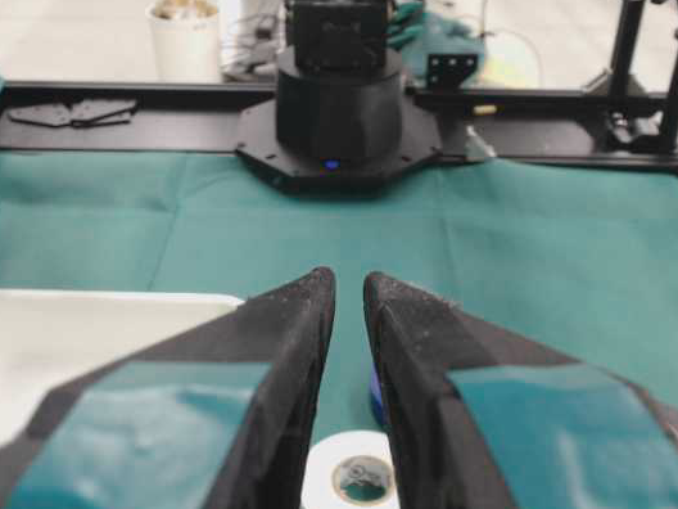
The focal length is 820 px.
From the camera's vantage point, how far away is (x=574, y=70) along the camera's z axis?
2962 mm

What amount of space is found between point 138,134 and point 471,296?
17.65 inches

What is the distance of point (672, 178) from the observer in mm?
831

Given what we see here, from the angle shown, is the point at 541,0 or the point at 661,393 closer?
the point at 661,393

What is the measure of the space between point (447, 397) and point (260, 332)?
0.034 m

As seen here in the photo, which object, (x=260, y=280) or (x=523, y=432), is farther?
(x=260, y=280)

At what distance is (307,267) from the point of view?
0.680 meters

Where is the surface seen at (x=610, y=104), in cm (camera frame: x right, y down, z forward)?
(32.6, -17.9, 98.3)

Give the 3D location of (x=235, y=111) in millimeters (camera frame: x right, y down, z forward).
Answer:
(-122, -169, 962)

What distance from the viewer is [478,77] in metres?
1.097

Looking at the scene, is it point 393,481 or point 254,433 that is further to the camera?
point 393,481

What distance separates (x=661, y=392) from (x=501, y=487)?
52.6 cm

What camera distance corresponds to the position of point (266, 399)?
91mm

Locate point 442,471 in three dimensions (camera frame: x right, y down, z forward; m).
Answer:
(0.011, 0.024, 0.090)

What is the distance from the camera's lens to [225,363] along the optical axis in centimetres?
9.5

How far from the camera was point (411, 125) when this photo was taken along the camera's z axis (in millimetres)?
891

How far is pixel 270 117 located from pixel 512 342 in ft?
2.660

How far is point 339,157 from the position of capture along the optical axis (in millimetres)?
806

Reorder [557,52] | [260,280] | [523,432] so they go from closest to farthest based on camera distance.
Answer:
[523,432] → [260,280] → [557,52]

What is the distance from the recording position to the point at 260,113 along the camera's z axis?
2.979 ft

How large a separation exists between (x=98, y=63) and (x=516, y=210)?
8.791 ft

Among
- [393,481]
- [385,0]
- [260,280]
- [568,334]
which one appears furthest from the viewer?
[385,0]

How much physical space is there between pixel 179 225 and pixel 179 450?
26.44 inches
